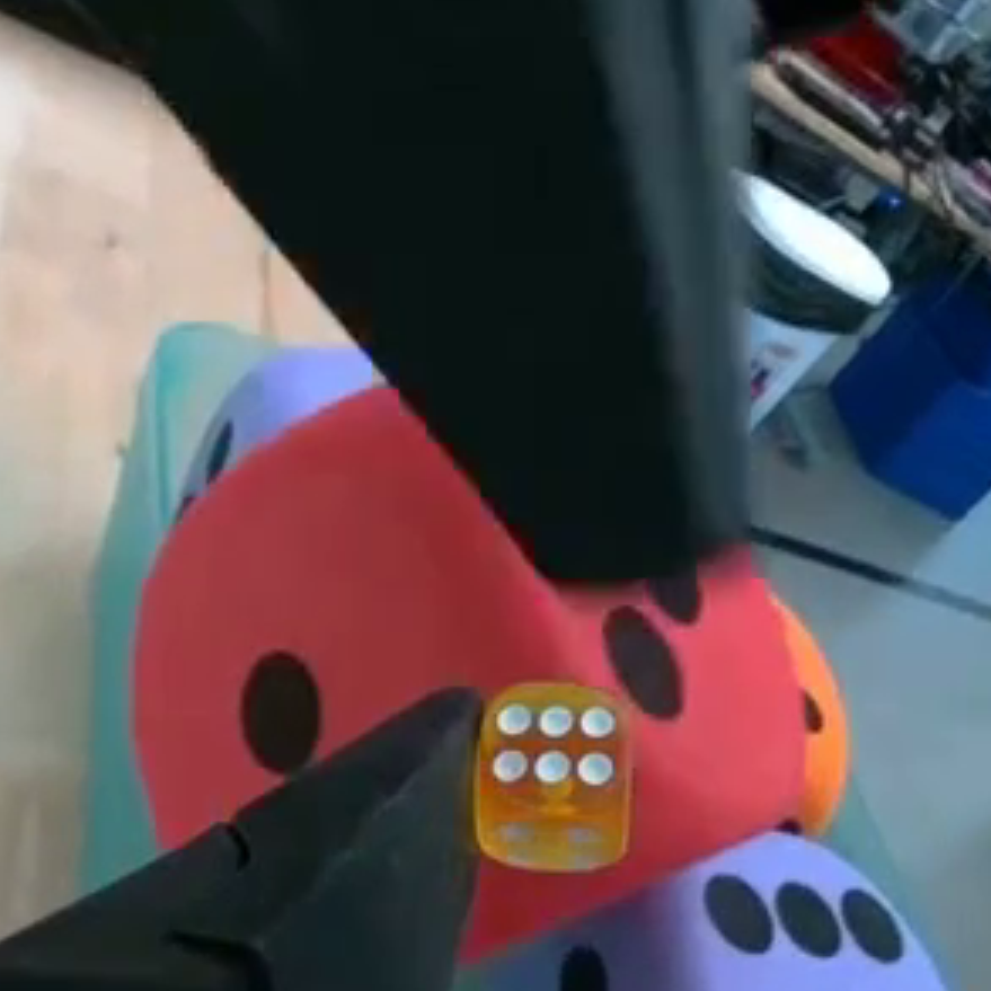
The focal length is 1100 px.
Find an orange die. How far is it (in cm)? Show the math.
Location: (556, 762)
Edge pixels: (552, 684), (552, 870)
Apparent span = 870 − 684 = 186 px
Physical span ≈ 1.9 cm
Distance from the camera = focal length × physical span / apparent span = 1100 × 1.9 / 186 = 11.2 cm
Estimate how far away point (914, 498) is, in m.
3.495
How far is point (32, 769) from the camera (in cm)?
24.1
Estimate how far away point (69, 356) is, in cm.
34.4
